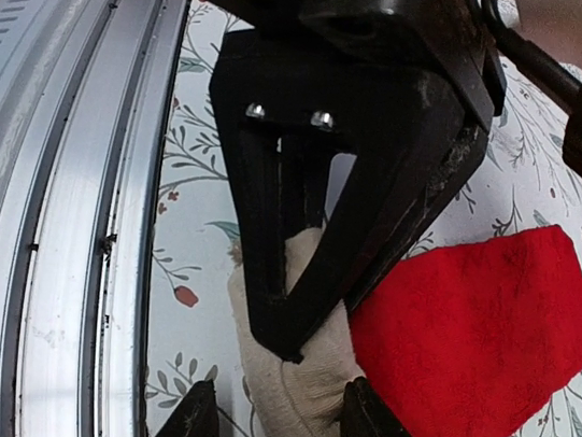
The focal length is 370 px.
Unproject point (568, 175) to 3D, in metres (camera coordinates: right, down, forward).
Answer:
(0.210, -0.030, 0.221)

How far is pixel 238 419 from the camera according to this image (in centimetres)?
10.5

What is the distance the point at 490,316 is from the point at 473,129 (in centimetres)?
8.9

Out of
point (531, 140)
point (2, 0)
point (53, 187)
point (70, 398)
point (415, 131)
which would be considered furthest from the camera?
point (531, 140)

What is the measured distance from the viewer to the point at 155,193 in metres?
0.13

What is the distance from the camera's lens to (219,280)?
0.407ft

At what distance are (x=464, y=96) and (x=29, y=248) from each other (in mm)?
141

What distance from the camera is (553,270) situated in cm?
15.6

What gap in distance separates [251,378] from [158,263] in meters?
0.05

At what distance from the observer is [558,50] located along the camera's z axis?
6.3cm

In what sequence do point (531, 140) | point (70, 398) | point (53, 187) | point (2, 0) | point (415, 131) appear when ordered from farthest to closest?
1. point (531, 140)
2. point (2, 0)
3. point (53, 187)
4. point (70, 398)
5. point (415, 131)

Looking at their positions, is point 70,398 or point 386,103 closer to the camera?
point 386,103

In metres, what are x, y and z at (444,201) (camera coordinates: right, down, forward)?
(0.042, -0.004, 0.094)

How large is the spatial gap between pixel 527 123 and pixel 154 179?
0.26m

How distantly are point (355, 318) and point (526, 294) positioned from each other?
0.09m

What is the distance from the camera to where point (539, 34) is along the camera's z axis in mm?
64

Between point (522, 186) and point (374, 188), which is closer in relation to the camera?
point (374, 188)

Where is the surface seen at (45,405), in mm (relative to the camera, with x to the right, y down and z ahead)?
(-77, 60, 88)

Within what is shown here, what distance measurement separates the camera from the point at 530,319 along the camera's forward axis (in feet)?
0.46

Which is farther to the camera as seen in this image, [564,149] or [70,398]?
[70,398]

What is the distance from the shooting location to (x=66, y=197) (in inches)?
4.73

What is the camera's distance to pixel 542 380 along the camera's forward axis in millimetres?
124
